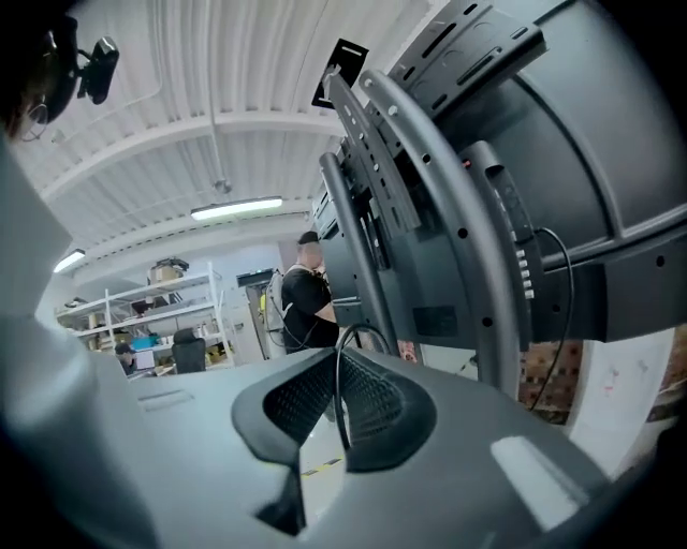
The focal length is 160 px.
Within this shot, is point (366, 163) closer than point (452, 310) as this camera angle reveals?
No

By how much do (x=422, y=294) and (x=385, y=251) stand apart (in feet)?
0.400

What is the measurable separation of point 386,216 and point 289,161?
2.090m

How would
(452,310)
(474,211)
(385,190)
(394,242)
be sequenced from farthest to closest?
(394,242) → (385,190) → (452,310) → (474,211)

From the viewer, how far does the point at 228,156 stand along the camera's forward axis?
1.336 meters

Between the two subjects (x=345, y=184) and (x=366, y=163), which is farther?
(x=345, y=184)

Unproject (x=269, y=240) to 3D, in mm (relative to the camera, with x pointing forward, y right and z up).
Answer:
(3004, -1411, 566)

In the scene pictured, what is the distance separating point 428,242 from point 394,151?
0.528 ft

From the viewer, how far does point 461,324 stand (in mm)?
208

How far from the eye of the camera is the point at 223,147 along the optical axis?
121.3cm

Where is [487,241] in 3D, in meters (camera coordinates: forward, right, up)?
(0.120, 0.136, 0.026)

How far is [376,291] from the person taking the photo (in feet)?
0.970

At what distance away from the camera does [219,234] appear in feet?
7.874

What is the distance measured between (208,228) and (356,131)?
10.341 ft

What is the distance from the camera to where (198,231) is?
7.361ft

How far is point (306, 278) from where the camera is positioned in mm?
982

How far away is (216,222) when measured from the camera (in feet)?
7.669
